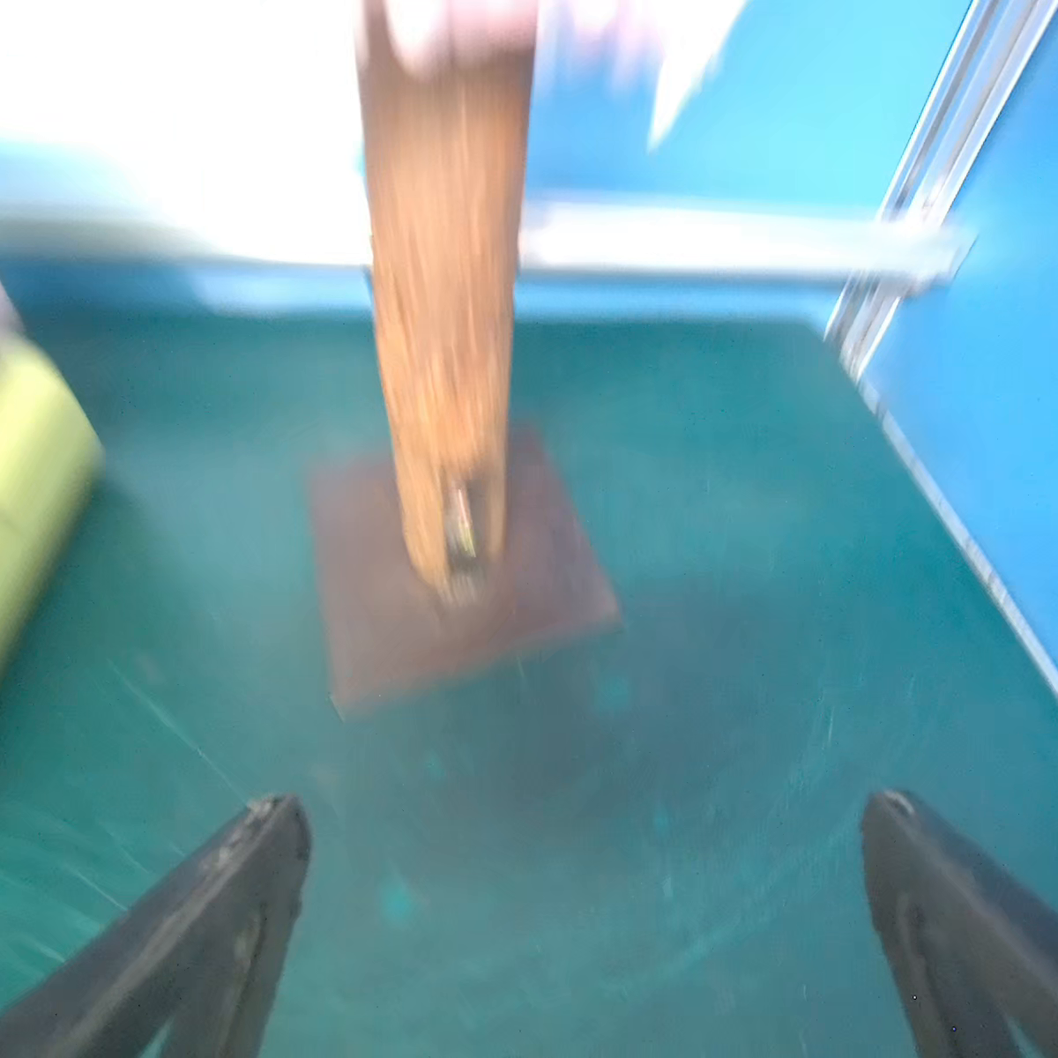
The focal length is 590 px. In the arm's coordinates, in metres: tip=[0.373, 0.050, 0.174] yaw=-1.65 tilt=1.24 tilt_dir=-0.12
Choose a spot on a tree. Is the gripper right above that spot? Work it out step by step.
Tree: pixel (445, 303)
Going straight down, the gripper lands at: (522, 1009)
Offset right in the picture: about -0.042 m
Offset up in the picture: about 0.154 m
Picture right, in the arm's axes = (cos(yaw), sin(yaw)) = (cos(-1.65), sin(-1.65)) = (-0.079, -0.997)
Picture up, in the arm's axes = (-sin(yaw), cos(yaw)) = (0.997, -0.079)
Move = offset right * picture right + offset up * picture up = -0.042 * (-0.079, -0.997) + 0.154 * (0.997, -0.079) = (0.157, 0.030) m
Target = tip + move = (0.373, 0.050) + (0.157, 0.030) = (0.530, 0.080) m
Distance to move = sqrt(0.157^2 + 0.030^2) = 0.160 m
Lined up (within 0.02 m)? 0.160 >= 0.02, so no
